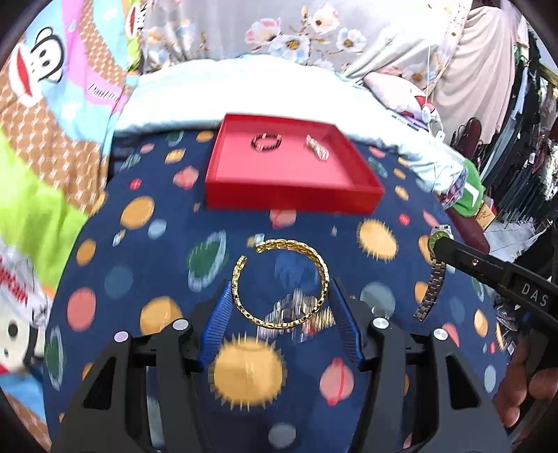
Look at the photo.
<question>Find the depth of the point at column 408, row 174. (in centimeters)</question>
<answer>around 45.7 cm</answer>
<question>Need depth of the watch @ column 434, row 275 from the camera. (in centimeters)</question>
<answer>around 14.2 cm</answer>
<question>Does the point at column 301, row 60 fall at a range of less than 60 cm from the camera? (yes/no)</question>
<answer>no</answer>
